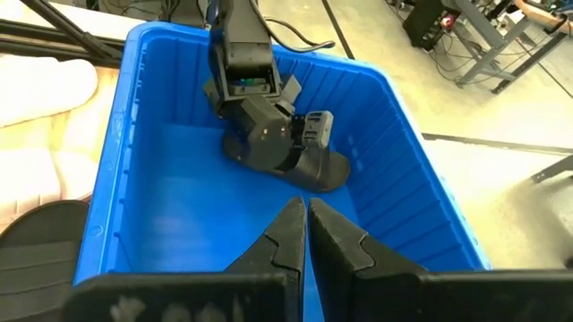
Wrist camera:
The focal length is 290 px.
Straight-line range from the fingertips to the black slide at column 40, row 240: 366mm.
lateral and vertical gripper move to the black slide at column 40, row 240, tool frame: Left: 287mm / down: 145mm.
